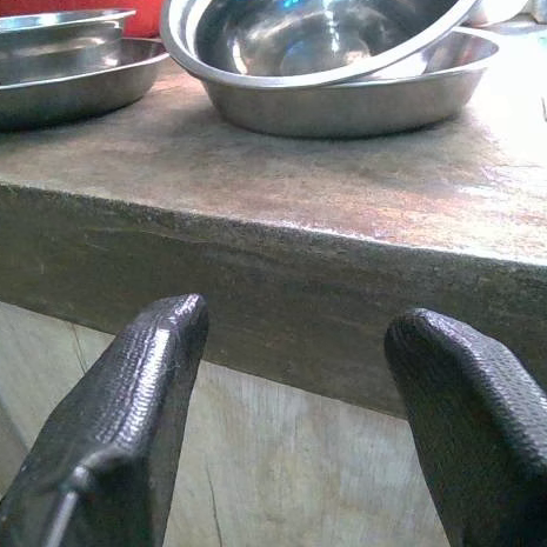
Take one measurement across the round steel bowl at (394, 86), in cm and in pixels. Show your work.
Actual size ≈ 12.3 cm
Edge pixels: (231, 121), (486, 67)
Apparent size = √((486 − 231)² + (121 − 67)²) = 261 px
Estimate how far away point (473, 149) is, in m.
0.20
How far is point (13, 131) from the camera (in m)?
0.27
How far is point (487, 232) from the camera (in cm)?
14.4
